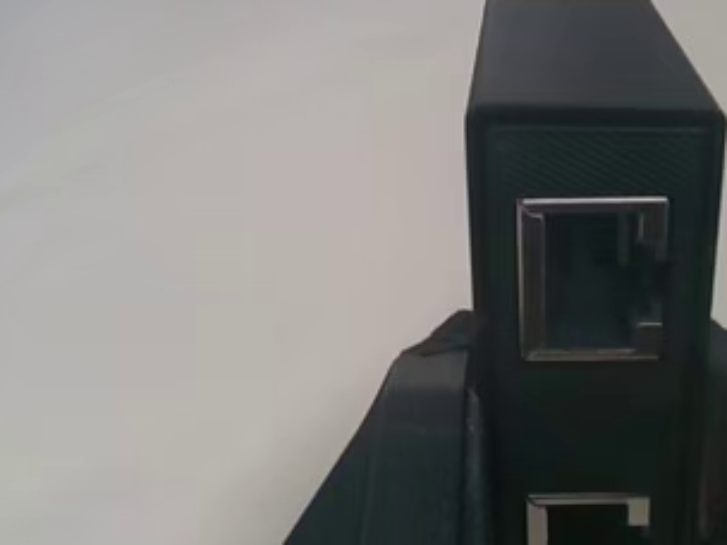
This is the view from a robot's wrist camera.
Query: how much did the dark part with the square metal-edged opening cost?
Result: i can't tell its price from a photo.
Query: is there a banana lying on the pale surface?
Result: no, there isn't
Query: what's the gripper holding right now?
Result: nothing that i can see
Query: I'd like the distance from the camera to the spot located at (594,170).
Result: ~7.4 centimetres
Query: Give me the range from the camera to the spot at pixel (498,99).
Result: ~7.5 centimetres
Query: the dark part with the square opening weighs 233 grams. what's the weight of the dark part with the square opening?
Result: it weighs 233 grams.
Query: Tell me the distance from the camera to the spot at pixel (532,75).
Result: ~8.0 centimetres
